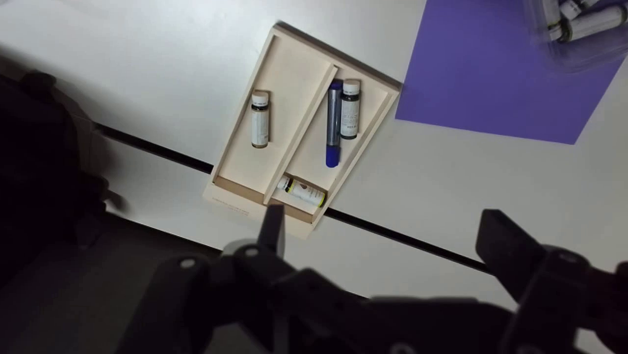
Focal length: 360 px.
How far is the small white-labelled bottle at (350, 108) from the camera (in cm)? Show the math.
True size ≈ 8.0 cm
Opposite edges: (348, 139), (352, 79)
Size in the image = √((352 - 348)² + (139 - 79)²) = 60 px
Depth = focal length · true size / size in the image = 360 · 8.0 / 60 = 48.0 cm
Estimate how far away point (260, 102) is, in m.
0.482
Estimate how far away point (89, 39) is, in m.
0.474
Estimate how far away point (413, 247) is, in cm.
63.2
